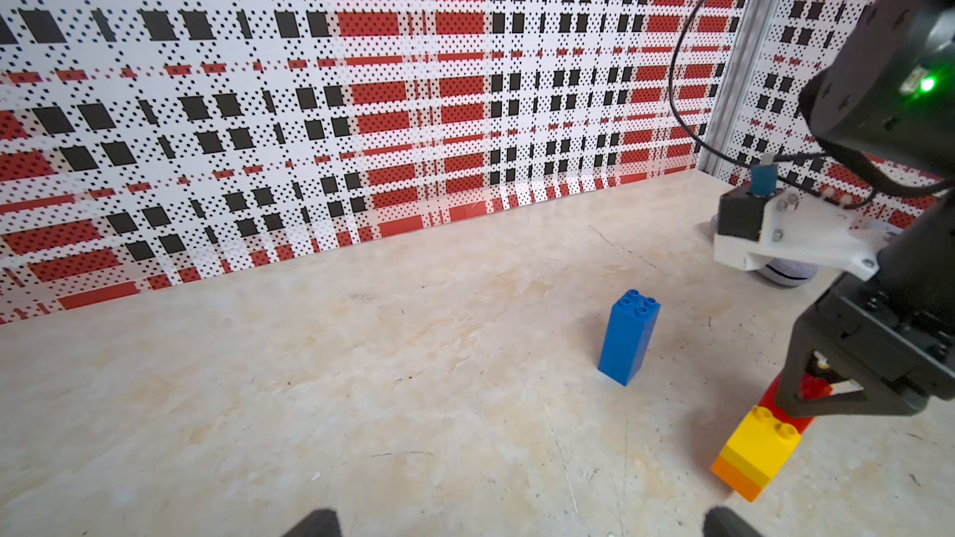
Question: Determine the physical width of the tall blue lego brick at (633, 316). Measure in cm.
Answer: 3.7 cm

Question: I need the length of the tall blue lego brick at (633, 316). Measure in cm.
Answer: 8.1 cm

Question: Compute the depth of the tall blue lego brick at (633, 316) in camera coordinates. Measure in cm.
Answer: 32.1 cm

